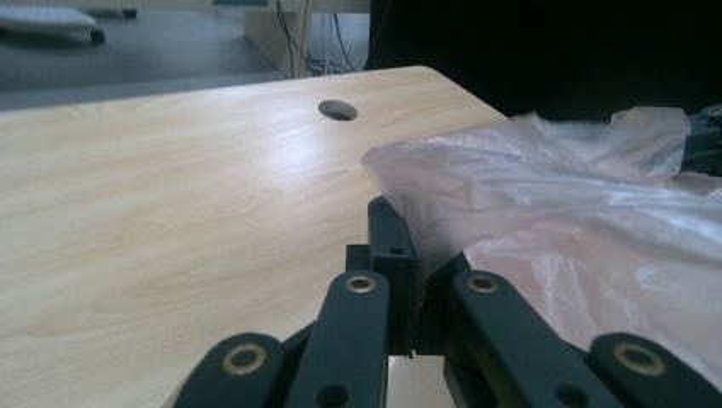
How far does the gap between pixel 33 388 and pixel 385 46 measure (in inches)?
55.41

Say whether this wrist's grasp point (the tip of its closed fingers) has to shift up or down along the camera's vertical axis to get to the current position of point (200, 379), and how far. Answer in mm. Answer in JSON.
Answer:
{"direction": "down", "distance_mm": 19}

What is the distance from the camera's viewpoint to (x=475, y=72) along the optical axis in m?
1.118

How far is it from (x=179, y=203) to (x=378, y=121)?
25.7 centimetres

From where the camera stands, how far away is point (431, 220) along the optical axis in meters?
0.093

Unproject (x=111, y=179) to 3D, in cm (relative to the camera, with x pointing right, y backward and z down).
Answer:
(-20.1, -29.5, -2.0)

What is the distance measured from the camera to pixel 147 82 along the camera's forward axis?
1.430 metres

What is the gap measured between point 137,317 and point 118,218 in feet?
0.285

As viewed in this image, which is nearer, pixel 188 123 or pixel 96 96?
pixel 188 123

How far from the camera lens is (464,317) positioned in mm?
68

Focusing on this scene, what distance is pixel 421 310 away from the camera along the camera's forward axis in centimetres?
8.5

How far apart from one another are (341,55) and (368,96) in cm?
140.3

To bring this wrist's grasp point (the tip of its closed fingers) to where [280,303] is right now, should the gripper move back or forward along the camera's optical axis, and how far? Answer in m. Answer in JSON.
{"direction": "forward", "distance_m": 0.137}

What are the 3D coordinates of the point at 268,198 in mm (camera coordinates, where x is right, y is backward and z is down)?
(-80, -320, -5)

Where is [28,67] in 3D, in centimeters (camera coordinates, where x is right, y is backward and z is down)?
(-120.9, -133.4, -49.8)

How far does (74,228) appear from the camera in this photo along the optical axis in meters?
0.256

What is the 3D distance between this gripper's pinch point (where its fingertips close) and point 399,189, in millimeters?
12

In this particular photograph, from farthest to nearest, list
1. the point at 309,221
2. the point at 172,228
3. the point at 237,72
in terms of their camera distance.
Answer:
the point at 237,72 > the point at 309,221 > the point at 172,228

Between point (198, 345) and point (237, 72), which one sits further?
point (237, 72)

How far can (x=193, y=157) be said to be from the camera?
336 mm

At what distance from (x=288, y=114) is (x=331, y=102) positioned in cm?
6.7

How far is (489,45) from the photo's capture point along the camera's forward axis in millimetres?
1058

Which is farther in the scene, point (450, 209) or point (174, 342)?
point (174, 342)

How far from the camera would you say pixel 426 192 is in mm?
102

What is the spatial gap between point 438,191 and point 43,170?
1.075 ft

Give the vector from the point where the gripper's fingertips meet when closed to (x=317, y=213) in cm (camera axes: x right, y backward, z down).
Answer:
(-4.7, -20.7, 0.2)

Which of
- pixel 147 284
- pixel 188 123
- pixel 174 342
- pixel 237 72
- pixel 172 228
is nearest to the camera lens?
pixel 174 342
